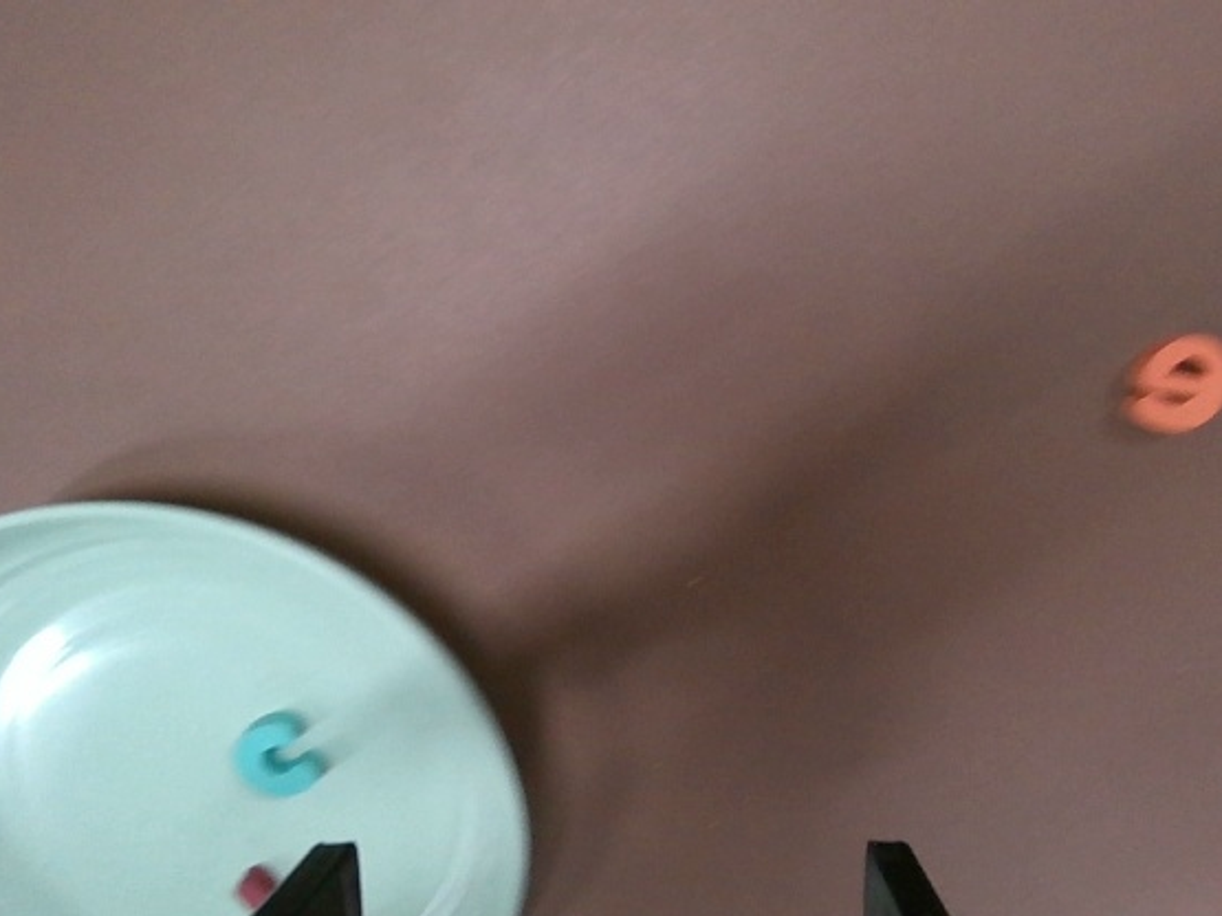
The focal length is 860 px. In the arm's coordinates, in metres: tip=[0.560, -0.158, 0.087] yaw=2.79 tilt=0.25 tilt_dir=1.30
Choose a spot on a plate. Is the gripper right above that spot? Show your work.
Plate: pixel (137, 637)
Going straight down, the gripper lands at: (627, 645)
Gap right in the image ≈ -0.139 m
Gap up in the image ≈ 0.010 m
Image right, in the arm's axes = (cos(yaw), sin(yaw)) = (cos(2.79), sin(2.79)) = (-0.939, 0.344)
Image up, in the arm's axes = (-sin(yaw), cos(yaw)) = (-0.344, -0.939)
Move = gap right × image right + gap up × image up = -0.139 × (-0.939, 0.344) + 0.010 × (-0.344, -0.939) = (0.127, -0.057) m
Goal = tip + move = (0.560, -0.158) + (0.127, -0.057) = (0.687, -0.215) m
Distance to move = √(0.127² + (-0.057)²) = 0.139 m
Lined up (within 0.02 m)? 0.139 ≥ 0.02, so no
